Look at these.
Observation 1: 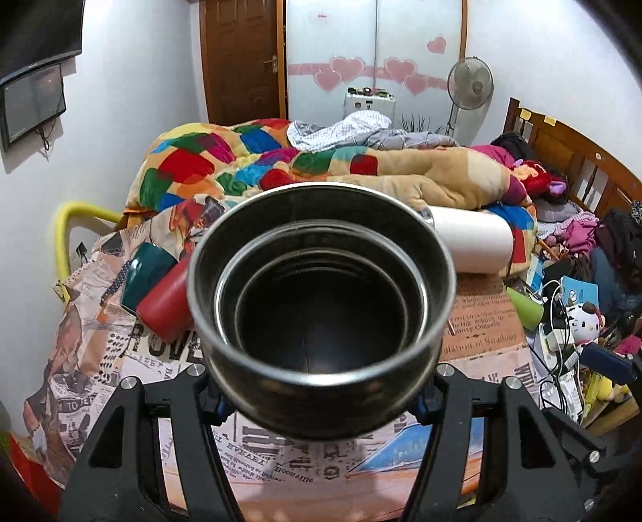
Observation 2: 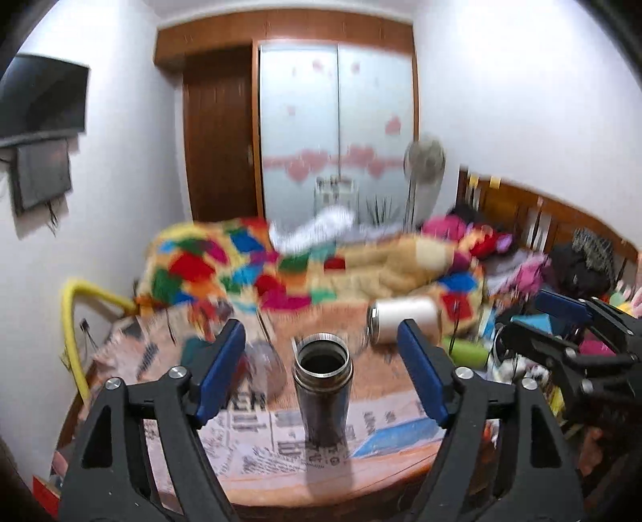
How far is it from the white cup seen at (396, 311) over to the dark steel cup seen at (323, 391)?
28.8 cm

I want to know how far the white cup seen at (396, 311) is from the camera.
46.2 cm

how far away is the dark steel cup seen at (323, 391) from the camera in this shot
21.4 cm

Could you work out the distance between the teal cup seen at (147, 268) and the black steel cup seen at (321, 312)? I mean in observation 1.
25.1 cm

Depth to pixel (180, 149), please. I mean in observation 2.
236.0 cm

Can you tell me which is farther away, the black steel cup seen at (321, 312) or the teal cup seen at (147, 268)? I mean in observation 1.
The teal cup

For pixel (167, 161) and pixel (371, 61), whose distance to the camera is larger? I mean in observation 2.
Pixel (167, 161)

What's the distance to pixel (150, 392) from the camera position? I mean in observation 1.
6.1 cm

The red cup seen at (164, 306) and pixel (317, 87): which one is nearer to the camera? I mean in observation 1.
The red cup seen at (164, 306)

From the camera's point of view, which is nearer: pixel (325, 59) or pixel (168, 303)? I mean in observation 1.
Pixel (168, 303)

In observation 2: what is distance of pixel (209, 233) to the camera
102.4 cm

